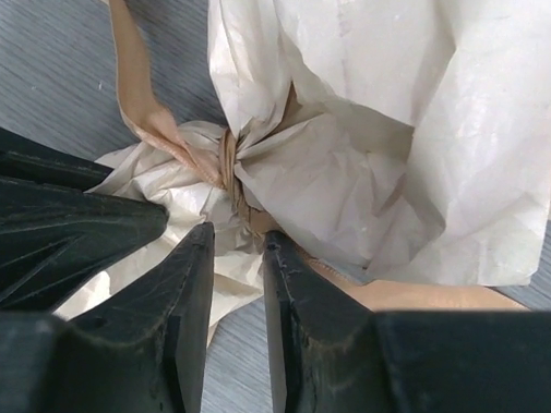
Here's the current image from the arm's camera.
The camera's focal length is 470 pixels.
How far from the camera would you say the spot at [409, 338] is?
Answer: 3.5 centimetres
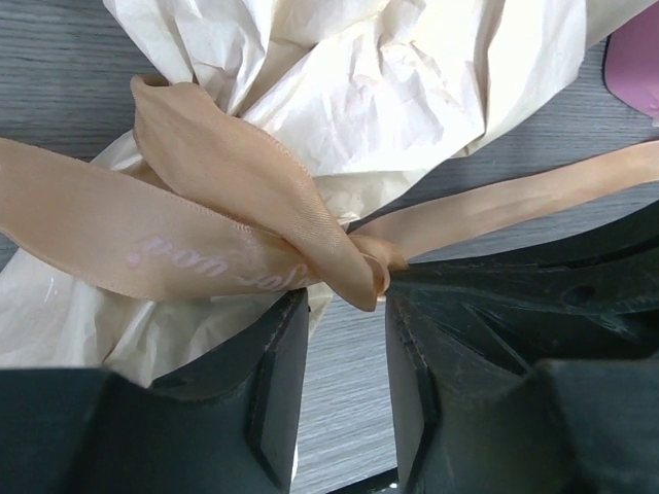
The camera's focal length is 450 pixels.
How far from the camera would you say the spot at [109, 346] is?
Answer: 13.6 centimetres
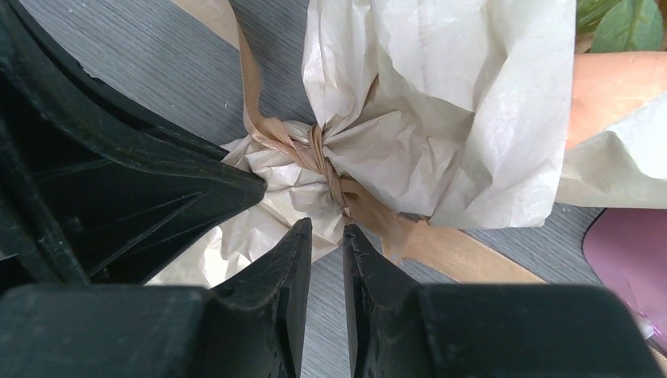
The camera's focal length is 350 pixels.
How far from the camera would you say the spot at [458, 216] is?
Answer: 11.8 centimetres
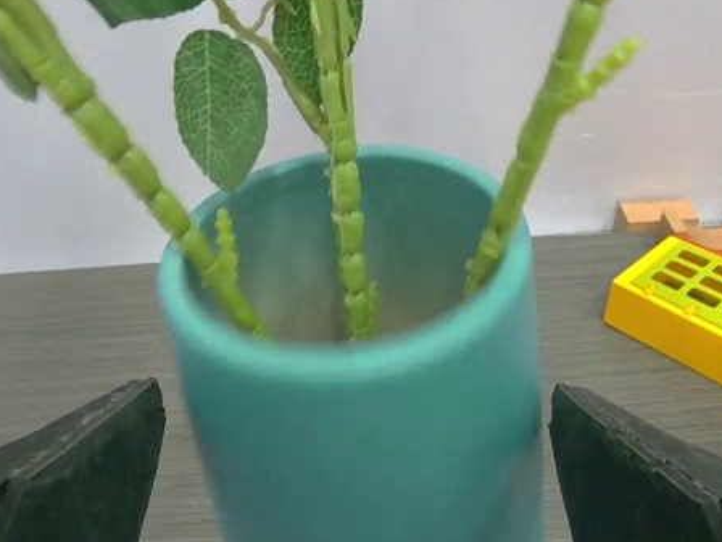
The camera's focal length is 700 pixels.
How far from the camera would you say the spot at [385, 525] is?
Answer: 11.9 centimetres
